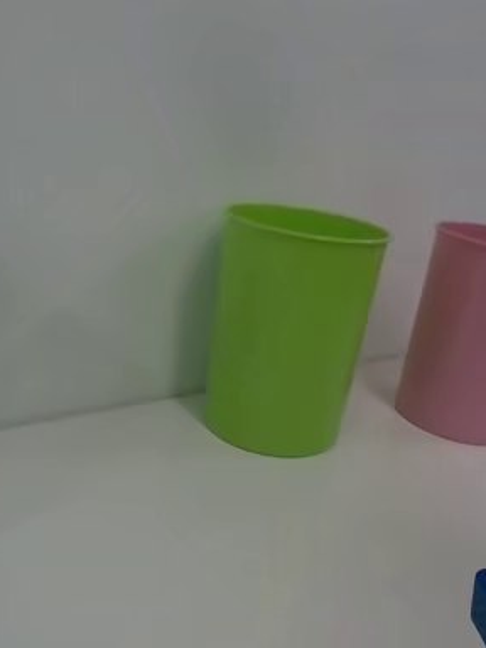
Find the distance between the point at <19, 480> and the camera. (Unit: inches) 22 in
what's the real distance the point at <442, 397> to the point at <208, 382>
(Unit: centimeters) 26 cm
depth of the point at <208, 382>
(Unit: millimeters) 692 mm
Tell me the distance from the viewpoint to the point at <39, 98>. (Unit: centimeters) 56 cm
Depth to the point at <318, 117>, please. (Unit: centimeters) 72 cm
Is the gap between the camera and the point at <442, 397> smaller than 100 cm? yes
